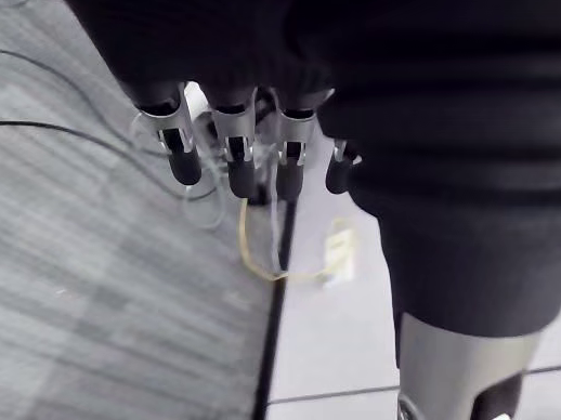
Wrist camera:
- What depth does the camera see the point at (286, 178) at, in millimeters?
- About 206mm
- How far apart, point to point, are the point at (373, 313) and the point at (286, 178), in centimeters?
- About 54.5cm
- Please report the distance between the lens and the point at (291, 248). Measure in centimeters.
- About 99.7cm
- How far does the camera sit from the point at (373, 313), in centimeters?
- About 65.8cm
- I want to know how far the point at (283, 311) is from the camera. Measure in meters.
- About 0.834m
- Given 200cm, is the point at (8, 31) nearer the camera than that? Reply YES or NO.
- YES
